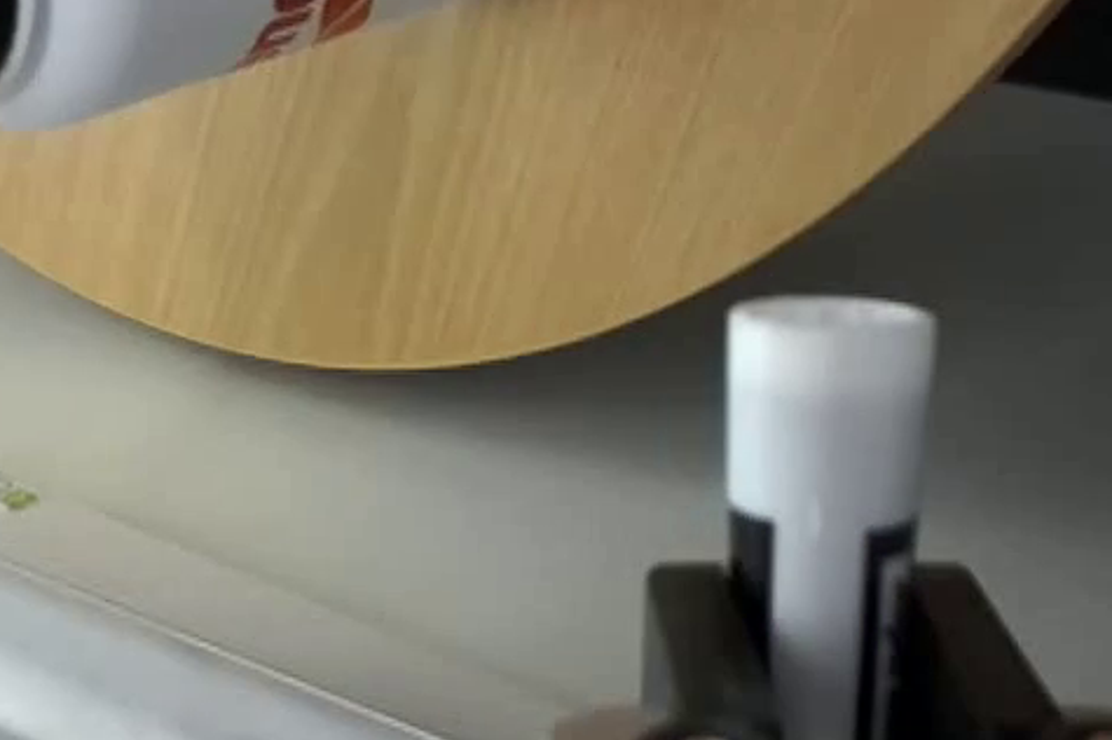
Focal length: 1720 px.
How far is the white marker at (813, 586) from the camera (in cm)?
15.5
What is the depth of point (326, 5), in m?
0.429
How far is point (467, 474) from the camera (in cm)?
60.7
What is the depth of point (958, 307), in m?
0.754
